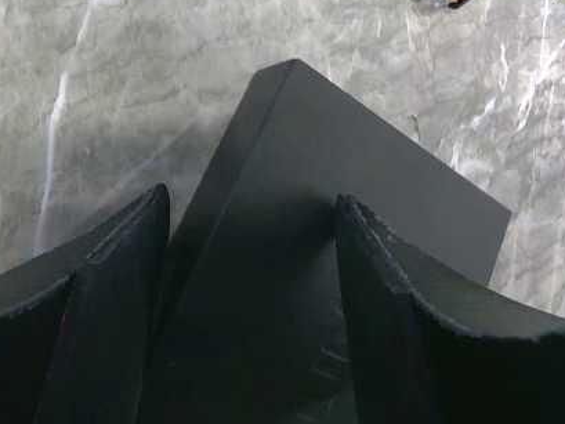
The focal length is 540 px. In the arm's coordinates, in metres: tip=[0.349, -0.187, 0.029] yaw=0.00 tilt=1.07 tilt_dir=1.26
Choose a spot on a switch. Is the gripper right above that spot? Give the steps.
Switch: at (318, 220)
Where the gripper would land: (251, 204)
Gap right in the image ~ 0.017 m
Gap up in the image ~ -0.004 m
Image right, in the arm's axes = (cos(yaw), sin(yaw)) = (cos(0.00), sin(0.00)) = (1.000, 0.000)
Image up, in the arm's axes = (-sin(yaw), cos(yaw)) = (0.000, 1.000)
Move = gap right * image right + gap up * image up = 0.017 * (1.000, 0.000) + (-0.004) * (0.000, 1.000) = (0.017, -0.004) m
Target = tip + move = (0.349, -0.187) + (0.017, -0.004) = (0.366, -0.191) m
Distance to move = sqrt(0.017**2 + (-0.004)**2) = 0.017 m
Lined up (within 0.02 m)? 0.017 < 0.02, so yes
